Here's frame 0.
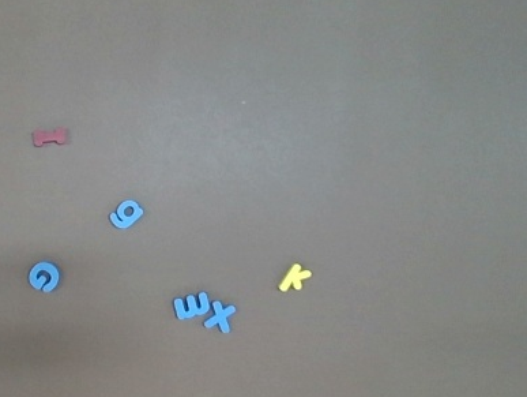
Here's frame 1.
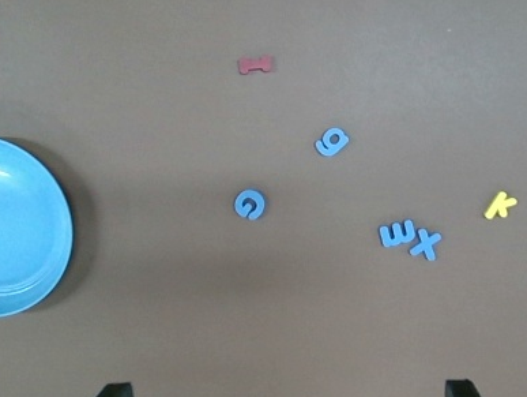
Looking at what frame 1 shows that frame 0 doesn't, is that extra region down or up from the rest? down
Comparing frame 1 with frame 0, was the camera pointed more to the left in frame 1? yes
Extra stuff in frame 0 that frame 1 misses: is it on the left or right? right
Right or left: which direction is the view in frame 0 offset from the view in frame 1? right
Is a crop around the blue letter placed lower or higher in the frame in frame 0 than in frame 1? lower
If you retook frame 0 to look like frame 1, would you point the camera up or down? down
